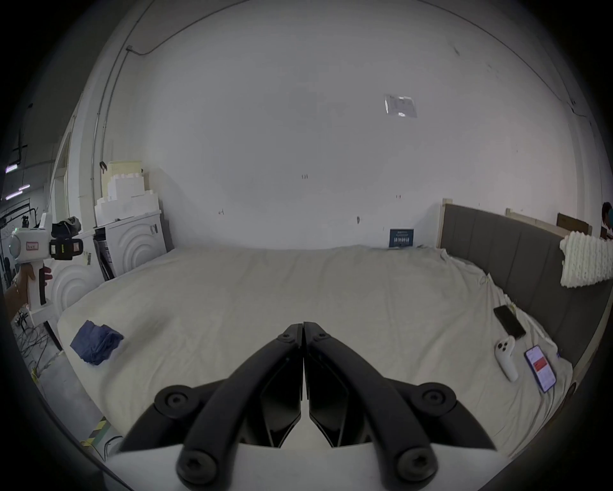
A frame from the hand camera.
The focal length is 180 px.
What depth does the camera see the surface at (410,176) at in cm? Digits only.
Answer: 100.3
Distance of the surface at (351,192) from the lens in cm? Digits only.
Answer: 109.3
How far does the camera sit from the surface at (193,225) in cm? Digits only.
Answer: 131.2
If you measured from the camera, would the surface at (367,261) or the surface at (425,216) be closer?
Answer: surface at (367,261)
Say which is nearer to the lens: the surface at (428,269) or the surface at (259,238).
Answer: surface at (428,269)
